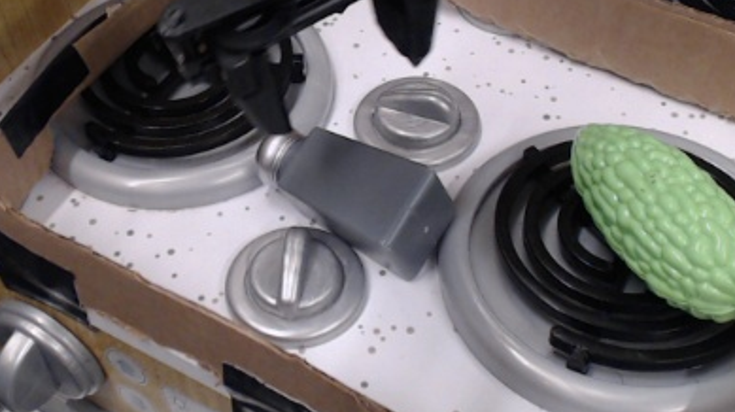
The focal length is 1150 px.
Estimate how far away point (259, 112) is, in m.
0.385
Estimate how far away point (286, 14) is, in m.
0.372
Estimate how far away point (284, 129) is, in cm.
40.1
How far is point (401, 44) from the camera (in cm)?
41.4
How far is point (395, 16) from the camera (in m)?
0.403
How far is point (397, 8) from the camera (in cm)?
39.6
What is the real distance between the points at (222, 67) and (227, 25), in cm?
1.3
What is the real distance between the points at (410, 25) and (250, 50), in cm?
6.1
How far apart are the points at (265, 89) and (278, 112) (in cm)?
1.6
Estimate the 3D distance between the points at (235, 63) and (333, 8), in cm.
4.1
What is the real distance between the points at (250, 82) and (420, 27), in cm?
6.5
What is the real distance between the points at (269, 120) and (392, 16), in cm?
5.9
